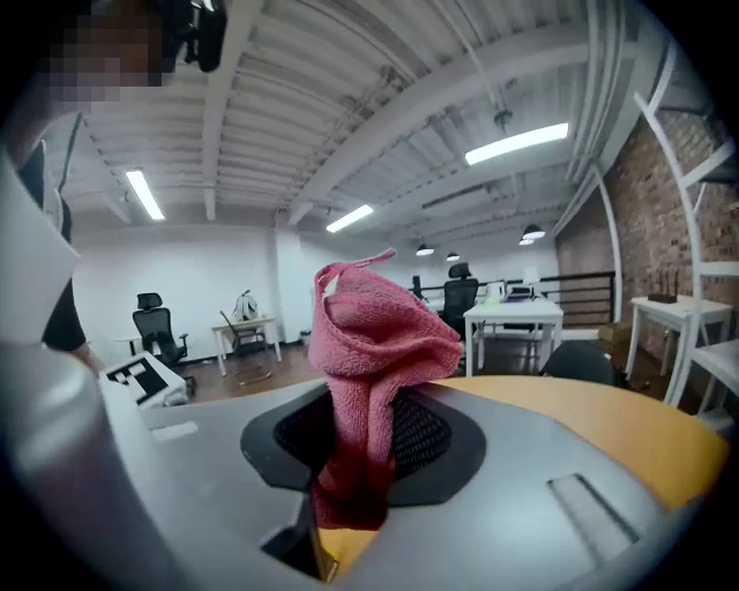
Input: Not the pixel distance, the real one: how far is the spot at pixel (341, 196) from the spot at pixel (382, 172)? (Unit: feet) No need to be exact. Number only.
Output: 3
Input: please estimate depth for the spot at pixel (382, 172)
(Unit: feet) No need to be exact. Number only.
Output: 9
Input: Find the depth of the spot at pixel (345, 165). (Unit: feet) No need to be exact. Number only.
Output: 6
